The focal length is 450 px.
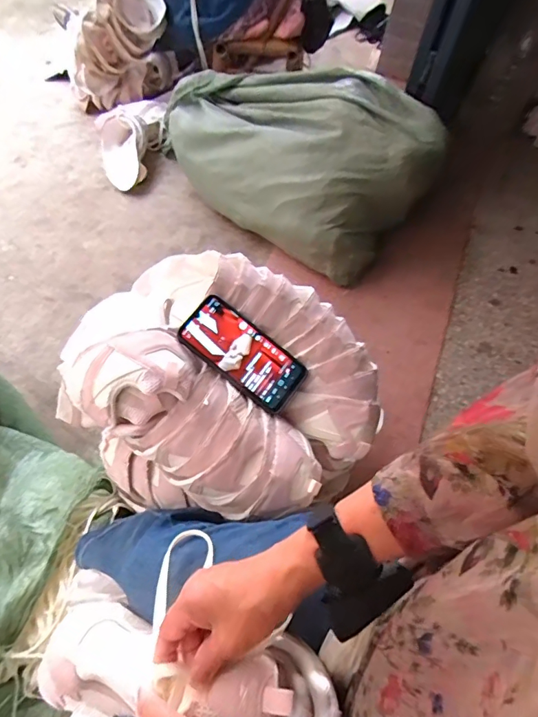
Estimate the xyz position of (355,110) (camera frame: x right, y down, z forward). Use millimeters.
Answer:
(200, -575, 1040)

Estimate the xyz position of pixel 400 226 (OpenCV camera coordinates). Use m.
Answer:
(0.354, -0.356, 1.212)

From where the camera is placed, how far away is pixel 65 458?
0.828 m

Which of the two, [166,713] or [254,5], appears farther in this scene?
[254,5]

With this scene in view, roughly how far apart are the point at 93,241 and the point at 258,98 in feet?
2.000

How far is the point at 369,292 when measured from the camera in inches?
46.61

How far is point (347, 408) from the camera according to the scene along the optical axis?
1.972ft

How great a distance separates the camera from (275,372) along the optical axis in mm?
585

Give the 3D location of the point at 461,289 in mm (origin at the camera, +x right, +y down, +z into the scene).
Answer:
(536, -193, 1251)

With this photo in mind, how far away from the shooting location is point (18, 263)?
4.157 feet

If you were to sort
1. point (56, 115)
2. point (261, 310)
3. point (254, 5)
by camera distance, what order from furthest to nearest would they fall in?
1. point (56, 115)
2. point (254, 5)
3. point (261, 310)

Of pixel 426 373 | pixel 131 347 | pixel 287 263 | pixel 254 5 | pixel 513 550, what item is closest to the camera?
pixel 513 550

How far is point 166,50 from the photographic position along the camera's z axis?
1716 millimetres

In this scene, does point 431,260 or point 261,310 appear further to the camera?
point 431,260

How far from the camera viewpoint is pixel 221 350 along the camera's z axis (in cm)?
57.4

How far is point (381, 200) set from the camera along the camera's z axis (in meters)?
1.143

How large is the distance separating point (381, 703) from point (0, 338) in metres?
1.123

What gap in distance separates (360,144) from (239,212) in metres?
0.356

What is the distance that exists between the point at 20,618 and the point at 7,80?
1945 mm

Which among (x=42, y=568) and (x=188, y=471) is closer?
(x=188, y=471)

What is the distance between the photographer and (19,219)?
134.9 centimetres

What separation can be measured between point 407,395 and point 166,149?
1125mm

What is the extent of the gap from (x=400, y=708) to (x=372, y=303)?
3.197 feet
